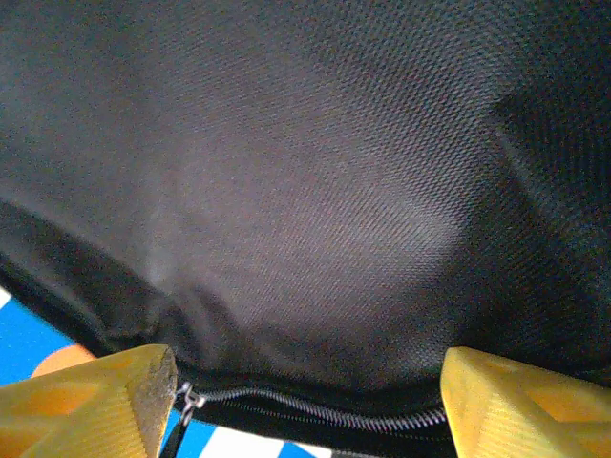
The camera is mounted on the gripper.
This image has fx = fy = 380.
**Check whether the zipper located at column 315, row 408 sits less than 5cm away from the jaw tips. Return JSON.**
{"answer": true}

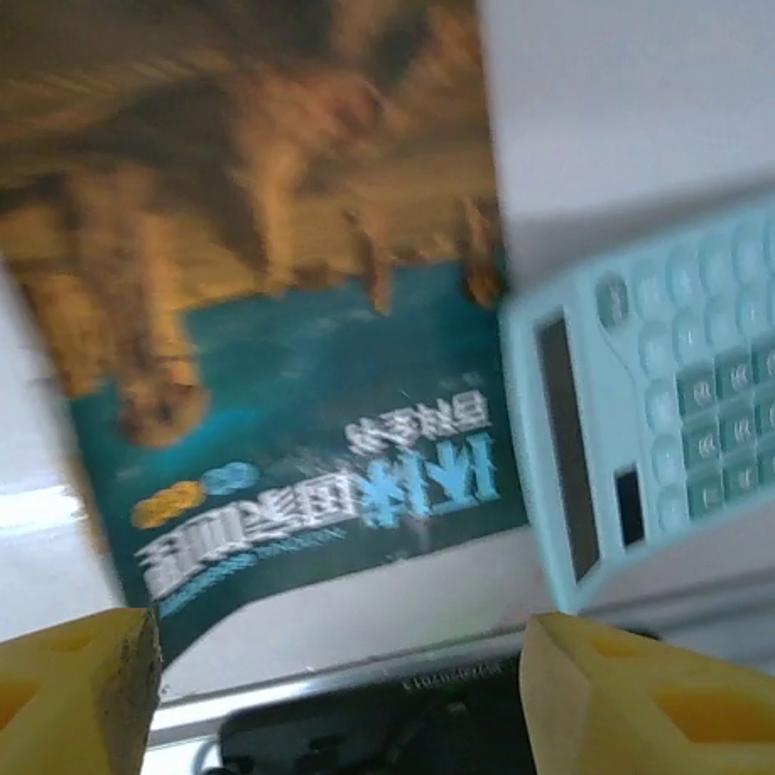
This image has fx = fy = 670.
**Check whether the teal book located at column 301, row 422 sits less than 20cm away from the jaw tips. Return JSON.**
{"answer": true}

